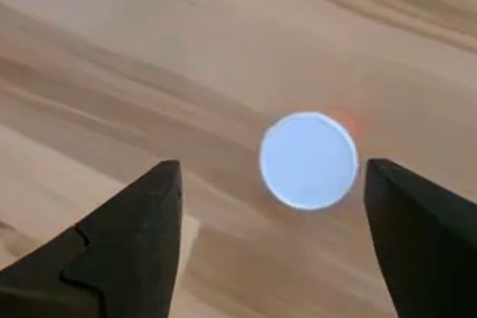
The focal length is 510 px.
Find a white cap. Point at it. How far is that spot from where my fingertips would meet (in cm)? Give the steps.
Where the fingertips would meet: at (283, 178), depth ≈ 10.9 cm
White cap: at (308, 162), depth ≈ 13.8 cm
Ahead = object depth − fingertip depth = 13.8 − 10.9 = 2.9 cm
Right of the fingertips ≈ 1.0 cm
Down from the fingertips ≈ 0.0 cm
Distance = √(ahead² + right² + down²) = √(2.9² + 1.0² + 0.0²) = 3.1 cm
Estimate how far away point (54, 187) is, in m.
0.236
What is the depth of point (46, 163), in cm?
23.7
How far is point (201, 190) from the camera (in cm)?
21.5
